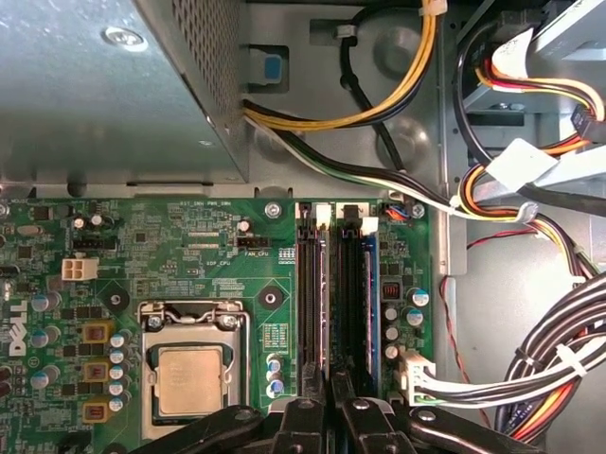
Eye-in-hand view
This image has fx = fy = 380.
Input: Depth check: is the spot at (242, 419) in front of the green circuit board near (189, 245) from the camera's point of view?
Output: Yep.
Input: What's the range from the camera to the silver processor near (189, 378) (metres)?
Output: The depth is 0.177 m.
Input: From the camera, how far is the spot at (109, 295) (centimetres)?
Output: 18.2 cm, roughly.
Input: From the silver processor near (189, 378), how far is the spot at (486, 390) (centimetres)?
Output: Just about 12.9 cm.
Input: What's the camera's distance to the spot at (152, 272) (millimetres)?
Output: 183 mm, roughly.
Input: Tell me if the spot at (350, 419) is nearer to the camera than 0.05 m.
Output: Nope.
